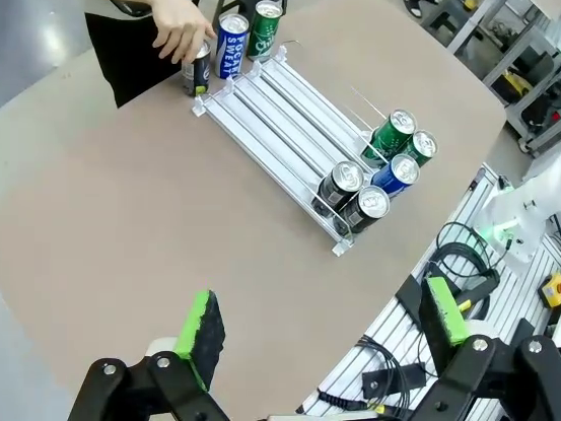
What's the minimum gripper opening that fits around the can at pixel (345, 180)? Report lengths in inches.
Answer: 2 in
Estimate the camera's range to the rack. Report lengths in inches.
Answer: 28 in
